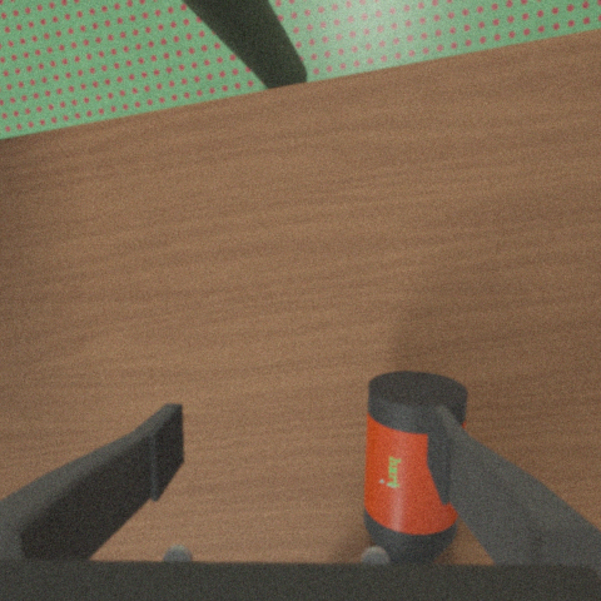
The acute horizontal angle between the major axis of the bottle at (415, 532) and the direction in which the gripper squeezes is 89 degrees.
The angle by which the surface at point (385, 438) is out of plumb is 50 degrees.
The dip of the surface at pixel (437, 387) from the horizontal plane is 90 degrees.
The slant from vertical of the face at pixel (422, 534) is 80 degrees.
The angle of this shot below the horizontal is 76 degrees.
